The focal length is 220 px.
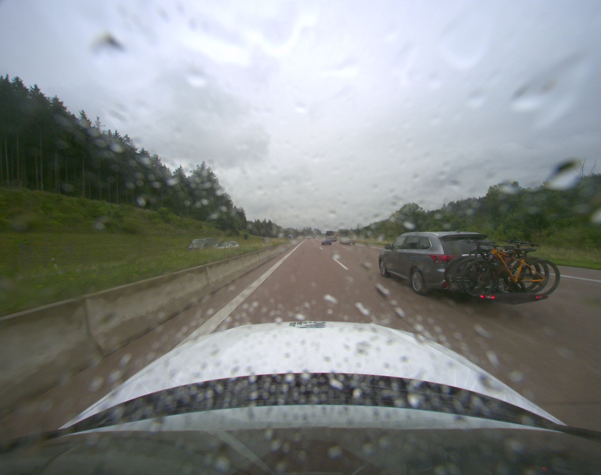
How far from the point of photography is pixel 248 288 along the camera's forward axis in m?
6.91

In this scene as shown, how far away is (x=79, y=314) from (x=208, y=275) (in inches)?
145

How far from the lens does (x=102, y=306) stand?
10.5ft

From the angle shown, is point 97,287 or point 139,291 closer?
point 97,287

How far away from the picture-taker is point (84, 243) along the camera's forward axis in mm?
29601

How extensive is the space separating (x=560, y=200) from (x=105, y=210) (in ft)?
292

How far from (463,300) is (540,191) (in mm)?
68876

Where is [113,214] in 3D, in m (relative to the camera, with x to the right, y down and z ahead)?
(-40.80, -4.63, 47.98)

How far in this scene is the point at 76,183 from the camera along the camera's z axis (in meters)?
51.6

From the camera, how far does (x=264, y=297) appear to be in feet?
19.1

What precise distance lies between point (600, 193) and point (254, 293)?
73530 mm

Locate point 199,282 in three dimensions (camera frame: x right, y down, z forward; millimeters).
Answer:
(-2778, 1198, 5912)

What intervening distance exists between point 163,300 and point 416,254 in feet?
19.8

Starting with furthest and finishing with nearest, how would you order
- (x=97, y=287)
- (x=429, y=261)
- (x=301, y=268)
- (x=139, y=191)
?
(x=139, y=191)
(x=301, y=268)
(x=429, y=261)
(x=97, y=287)

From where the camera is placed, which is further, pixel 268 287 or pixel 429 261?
pixel 268 287

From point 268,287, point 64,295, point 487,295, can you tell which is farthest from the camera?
point 268,287

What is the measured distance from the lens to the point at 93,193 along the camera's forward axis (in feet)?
230

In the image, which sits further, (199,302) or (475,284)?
(199,302)

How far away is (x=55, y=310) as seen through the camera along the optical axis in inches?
103

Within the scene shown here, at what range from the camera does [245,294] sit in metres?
6.20

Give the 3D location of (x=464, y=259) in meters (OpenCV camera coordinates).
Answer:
(2.98, 0.43, 4.20)

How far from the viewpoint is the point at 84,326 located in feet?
9.51

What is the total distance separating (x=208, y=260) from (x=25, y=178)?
70316 mm
